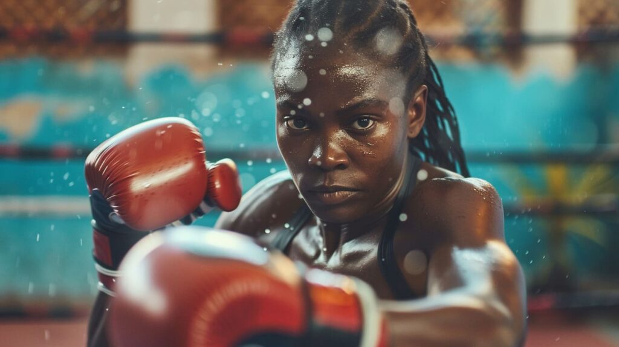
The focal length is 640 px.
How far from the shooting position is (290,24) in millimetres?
974

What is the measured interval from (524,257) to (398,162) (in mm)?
2095

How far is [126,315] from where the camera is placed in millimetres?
522

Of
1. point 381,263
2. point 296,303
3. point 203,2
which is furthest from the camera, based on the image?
point 203,2

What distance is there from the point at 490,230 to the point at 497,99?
2.33 metres

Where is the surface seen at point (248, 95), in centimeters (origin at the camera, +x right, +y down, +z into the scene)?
(-29, -37, 302)

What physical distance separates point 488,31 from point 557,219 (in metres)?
0.87

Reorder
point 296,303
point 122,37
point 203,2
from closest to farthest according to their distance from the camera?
1. point 296,303
2. point 122,37
3. point 203,2

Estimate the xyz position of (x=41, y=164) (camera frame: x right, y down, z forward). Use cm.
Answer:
(-120, -4, 288)

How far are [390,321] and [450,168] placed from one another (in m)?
0.69

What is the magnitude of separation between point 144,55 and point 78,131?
1.57 ft

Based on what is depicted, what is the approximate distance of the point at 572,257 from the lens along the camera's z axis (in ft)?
9.42

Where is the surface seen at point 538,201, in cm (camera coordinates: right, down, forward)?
(89, 11, 248)

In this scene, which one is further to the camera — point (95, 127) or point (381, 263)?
point (95, 127)

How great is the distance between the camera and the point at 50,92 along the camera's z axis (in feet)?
9.70

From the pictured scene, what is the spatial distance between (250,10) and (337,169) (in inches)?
88.6

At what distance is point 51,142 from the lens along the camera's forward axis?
2.98 meters

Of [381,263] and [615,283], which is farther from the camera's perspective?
[615,283]

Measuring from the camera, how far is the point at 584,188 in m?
2.96

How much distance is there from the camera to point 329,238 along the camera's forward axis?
1.05 m

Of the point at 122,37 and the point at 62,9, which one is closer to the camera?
the point at 122,37

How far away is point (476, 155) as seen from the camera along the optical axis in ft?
7.52

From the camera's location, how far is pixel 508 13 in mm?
3002
